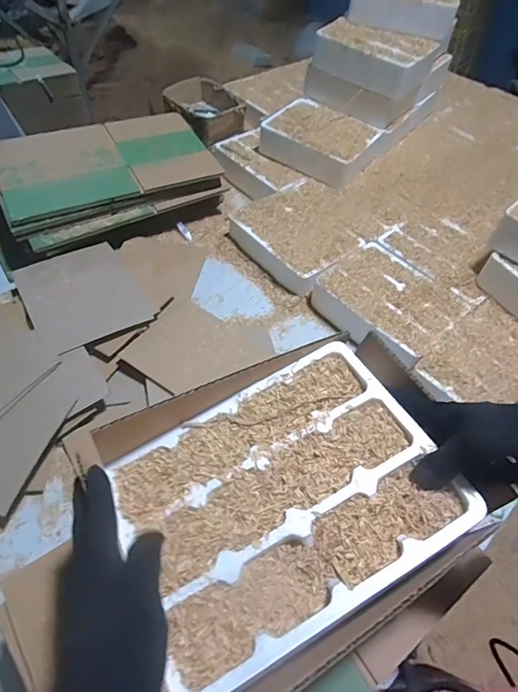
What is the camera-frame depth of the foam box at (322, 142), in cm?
105.8
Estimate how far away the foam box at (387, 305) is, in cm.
83.1
